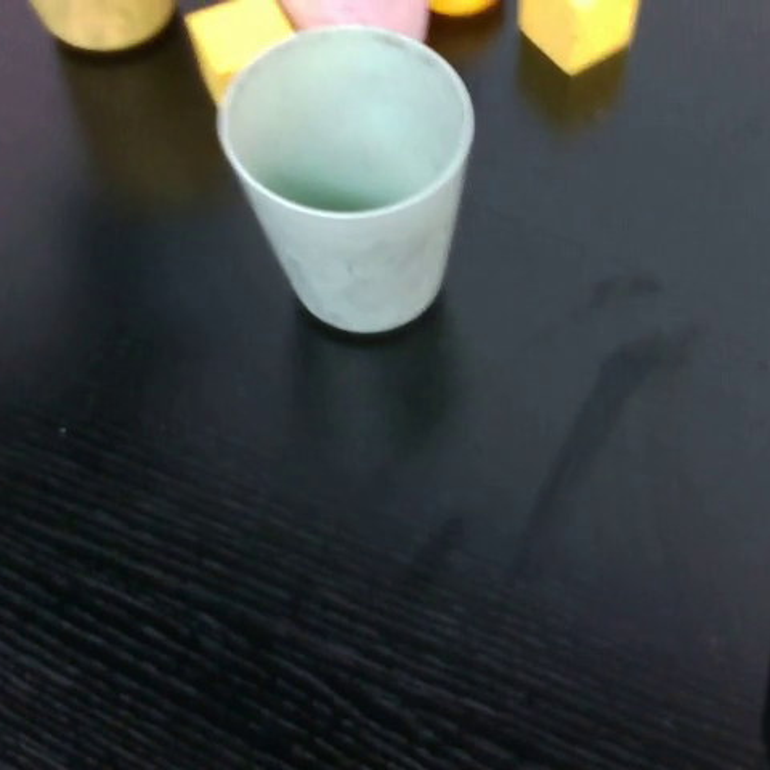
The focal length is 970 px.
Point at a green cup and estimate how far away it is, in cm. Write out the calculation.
Location: (350, 167)
Opposite edges: (302, 32), (433, 300)
Apparent size = √((433 - 302)² + (300 - 32)²) = 298 px
Physical size ≈ 10.5 cm
Distance from the camera = focal length × physical size / apparent size = 970 × 10.5 / 298 = 34.2 cm
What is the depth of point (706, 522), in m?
0.342
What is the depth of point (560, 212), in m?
0.401
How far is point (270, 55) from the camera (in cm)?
31.5
